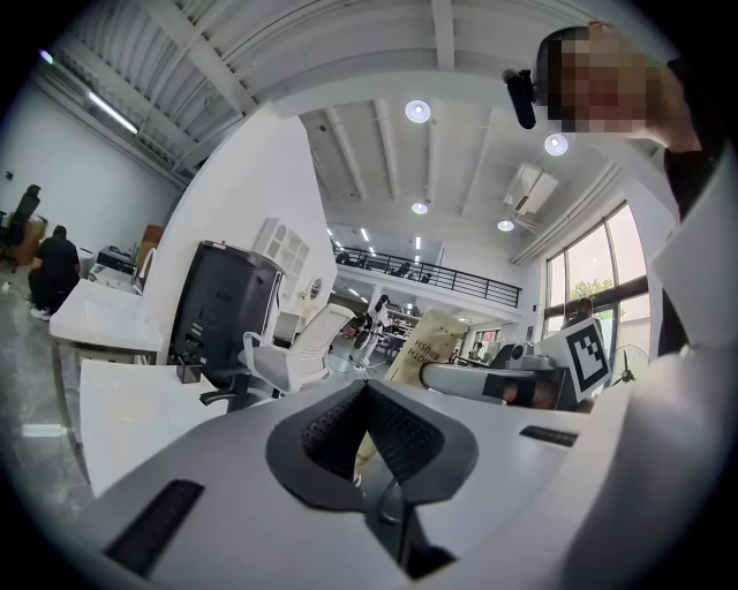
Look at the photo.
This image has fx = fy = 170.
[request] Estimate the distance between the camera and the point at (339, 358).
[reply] 3.33 metres.
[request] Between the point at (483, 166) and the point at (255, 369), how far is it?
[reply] 6.42 metres.
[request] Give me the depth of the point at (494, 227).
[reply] 5.49 metres.
